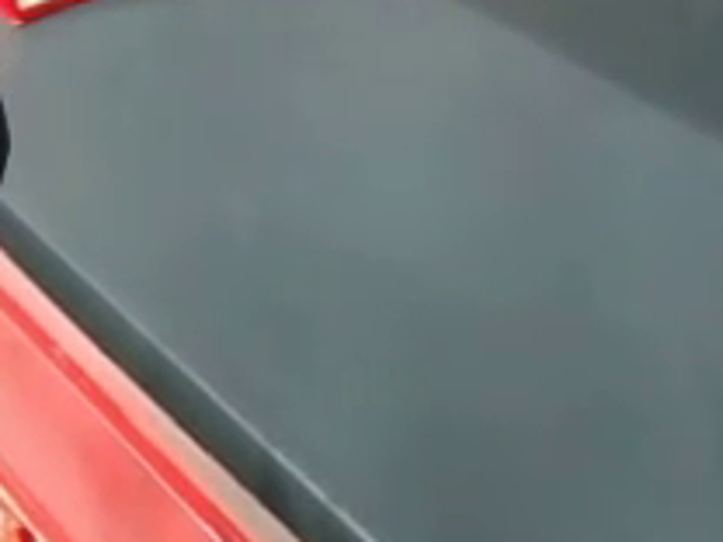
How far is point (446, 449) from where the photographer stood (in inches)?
8.36

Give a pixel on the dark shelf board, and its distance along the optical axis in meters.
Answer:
[585, 227], 0.252 meters

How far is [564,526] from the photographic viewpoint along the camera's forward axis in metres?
0.203

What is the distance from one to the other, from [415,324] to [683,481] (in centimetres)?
5.9

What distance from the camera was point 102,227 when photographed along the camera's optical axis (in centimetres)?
24.9

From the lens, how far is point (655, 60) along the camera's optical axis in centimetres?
29.3

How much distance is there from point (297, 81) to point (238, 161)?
0.108 ft

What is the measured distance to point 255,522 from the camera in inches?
7.96

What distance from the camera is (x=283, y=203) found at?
0.255 metres

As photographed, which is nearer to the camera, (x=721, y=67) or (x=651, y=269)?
(x=651, y=269)

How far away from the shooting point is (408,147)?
26.9 cm

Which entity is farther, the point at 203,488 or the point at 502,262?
the point at 502,262

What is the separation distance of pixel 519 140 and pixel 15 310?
0.394ft

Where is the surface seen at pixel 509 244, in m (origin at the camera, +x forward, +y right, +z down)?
(0.248, 0.032, -0.006)

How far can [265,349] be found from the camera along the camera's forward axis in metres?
0.227

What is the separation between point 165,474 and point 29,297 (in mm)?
53

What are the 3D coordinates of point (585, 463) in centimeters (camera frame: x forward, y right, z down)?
(21.1, 4.0, 3.4)

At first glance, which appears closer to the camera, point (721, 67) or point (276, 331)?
point (276, 331)
